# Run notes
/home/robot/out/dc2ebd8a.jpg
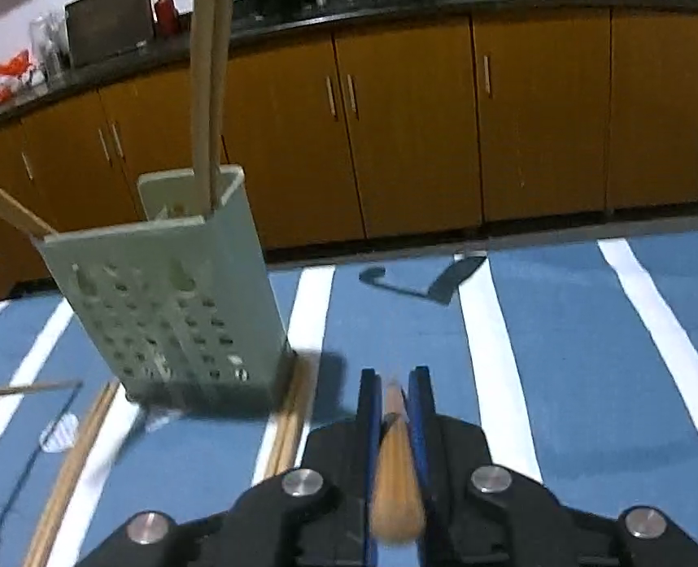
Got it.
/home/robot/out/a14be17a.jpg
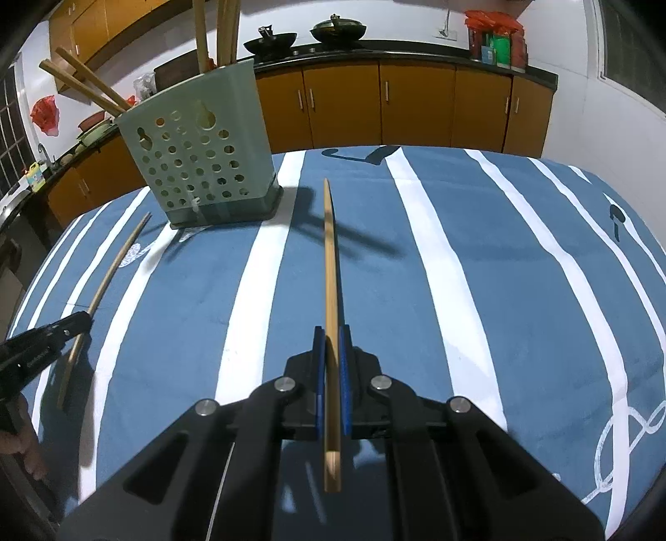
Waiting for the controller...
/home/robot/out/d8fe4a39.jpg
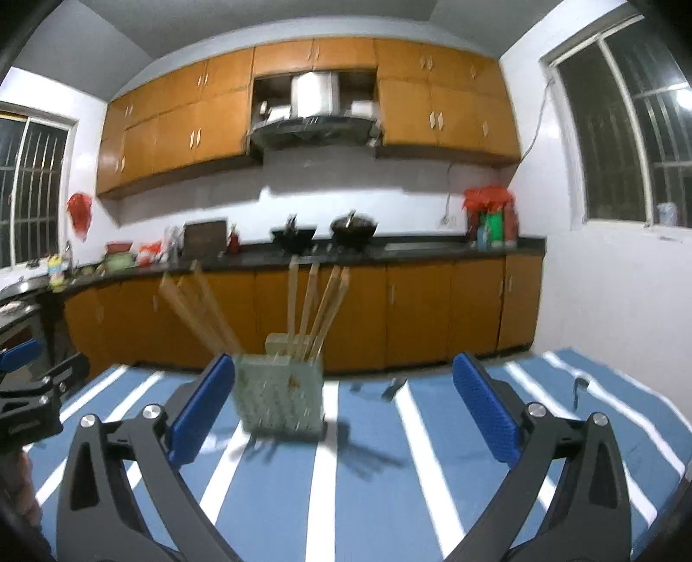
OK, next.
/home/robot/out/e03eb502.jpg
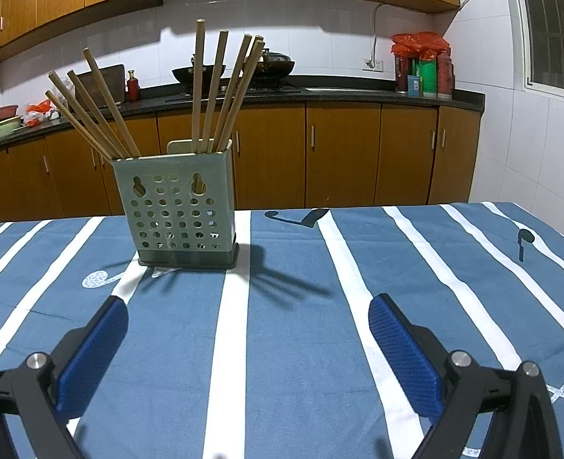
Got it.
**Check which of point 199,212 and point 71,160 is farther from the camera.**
Point 71,160.

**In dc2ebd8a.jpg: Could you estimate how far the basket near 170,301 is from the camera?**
270 mm.

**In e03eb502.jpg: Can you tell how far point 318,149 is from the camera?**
1490 mm.

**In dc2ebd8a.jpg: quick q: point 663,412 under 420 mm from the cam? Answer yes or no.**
Yes.

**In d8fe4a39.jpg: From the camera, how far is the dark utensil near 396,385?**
480 mm.

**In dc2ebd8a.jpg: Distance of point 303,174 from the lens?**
1493 mm.

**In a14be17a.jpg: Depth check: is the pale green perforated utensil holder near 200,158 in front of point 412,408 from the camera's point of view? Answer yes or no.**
No.

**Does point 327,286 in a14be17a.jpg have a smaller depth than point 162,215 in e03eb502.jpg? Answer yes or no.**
Yes.

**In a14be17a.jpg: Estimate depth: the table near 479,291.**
155 mm.

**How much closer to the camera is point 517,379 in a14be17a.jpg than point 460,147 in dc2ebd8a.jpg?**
1301 mm.

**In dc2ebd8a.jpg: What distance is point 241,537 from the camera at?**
64 mm.

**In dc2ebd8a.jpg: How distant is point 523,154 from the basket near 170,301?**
1354 mm.

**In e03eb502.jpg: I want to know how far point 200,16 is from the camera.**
1522 mm.

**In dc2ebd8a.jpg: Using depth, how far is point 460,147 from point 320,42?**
510 mm.

